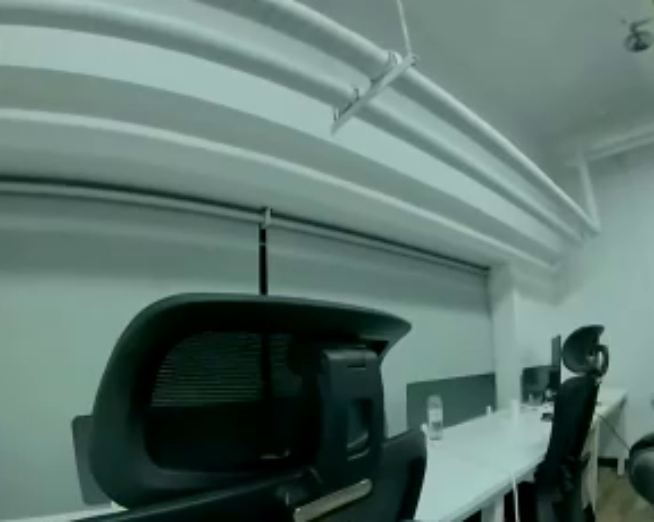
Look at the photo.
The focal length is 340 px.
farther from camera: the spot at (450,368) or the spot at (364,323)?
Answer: the spot at (450,368)
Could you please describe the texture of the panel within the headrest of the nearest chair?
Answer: It looks like a mesh with fine horizontal lines.
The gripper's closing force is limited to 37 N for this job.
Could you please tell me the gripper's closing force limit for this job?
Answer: The closing force limit is 37 N.
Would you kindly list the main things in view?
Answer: Chairs, a desk, a bottle, blinds, a monitor and overhead pipes.
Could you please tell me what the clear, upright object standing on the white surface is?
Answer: It is a clear bottle.
